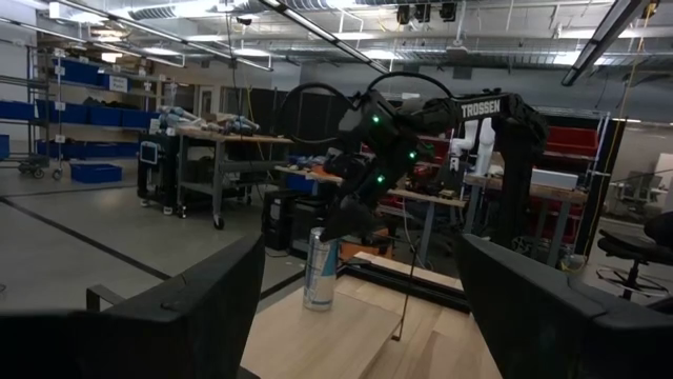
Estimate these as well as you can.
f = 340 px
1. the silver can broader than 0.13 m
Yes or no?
No.
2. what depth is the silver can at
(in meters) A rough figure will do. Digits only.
0.56
